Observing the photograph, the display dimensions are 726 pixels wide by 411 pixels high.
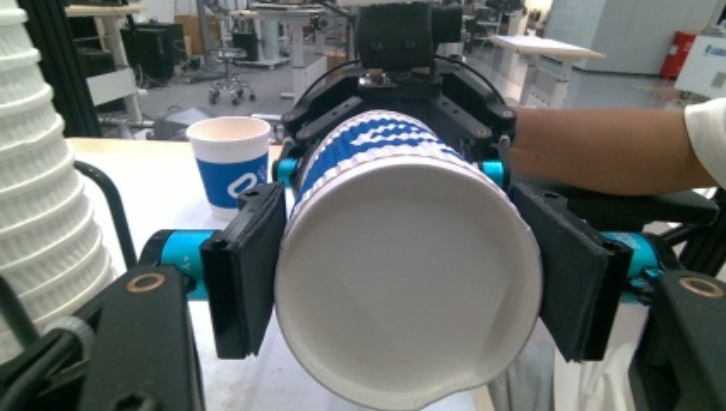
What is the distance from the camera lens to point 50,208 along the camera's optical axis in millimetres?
151

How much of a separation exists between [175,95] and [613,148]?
362.4 cm

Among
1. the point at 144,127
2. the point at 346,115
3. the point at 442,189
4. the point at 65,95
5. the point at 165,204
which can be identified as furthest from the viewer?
the point at 144,127

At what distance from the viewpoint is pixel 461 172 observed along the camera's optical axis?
74mm

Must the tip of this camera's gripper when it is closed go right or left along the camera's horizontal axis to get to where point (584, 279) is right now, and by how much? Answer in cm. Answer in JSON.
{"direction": "right", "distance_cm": 3.3}

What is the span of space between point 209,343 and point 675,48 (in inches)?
227.55

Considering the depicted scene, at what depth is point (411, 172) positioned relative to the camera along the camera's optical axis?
74 millimetres

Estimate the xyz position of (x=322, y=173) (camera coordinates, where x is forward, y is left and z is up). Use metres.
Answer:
(0.088, 0.009, 0.007)

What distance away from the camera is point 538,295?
0.08 meters

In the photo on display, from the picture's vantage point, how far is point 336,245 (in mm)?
79

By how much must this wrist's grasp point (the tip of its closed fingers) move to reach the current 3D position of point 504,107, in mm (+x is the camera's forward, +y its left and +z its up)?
(79, -63, 57)

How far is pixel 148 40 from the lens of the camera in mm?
3443

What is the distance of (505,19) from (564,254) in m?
4.56

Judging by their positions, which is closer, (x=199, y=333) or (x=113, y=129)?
(x=199, y=333)

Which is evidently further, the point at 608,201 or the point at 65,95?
the point at 65,95

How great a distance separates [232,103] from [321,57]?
862 mm

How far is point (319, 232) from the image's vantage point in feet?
0.26

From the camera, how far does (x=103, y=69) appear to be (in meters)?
2.24

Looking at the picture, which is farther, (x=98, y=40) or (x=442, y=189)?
(x=98, y=40)

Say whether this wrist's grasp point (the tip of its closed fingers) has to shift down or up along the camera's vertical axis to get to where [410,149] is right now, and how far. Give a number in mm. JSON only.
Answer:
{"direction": "up", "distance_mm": 18}

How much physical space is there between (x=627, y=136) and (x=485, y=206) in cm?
33.0

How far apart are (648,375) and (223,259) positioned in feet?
0.27

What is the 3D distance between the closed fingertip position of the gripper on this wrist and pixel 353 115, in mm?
112

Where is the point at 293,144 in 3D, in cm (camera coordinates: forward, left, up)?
(19.9, 3.7, 3.2)

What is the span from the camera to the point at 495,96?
0.643 ft

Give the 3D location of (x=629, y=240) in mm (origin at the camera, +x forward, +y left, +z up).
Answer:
(80, -58, -8)

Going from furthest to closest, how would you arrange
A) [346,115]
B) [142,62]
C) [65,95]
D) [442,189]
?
[142,62] → [65,95] → [346,115] → [442,189]
